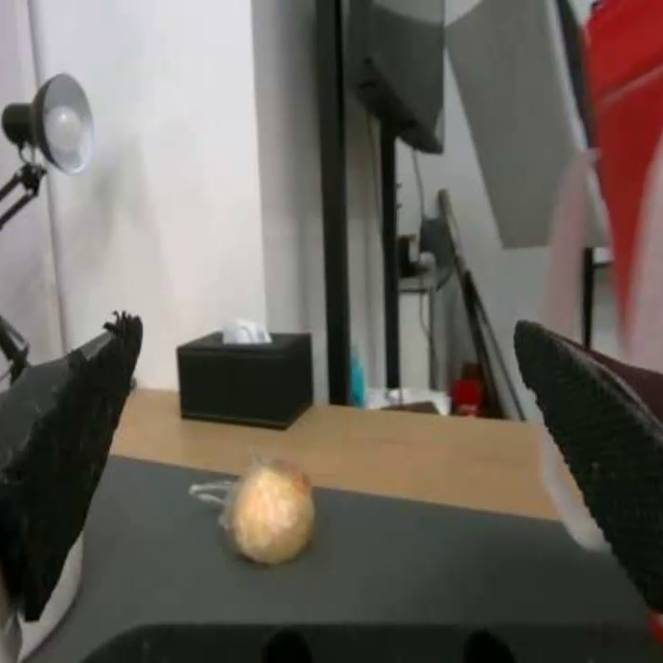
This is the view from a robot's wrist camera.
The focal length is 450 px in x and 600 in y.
Input: What depth would a depth sensor at the camera report for the ball seen at 269,510 (centimetres)?
Output: 40.1 centimeters
Input: What does the ball seen at 269,510 measure across (centimetres)?
Output: 8.5 centimeters
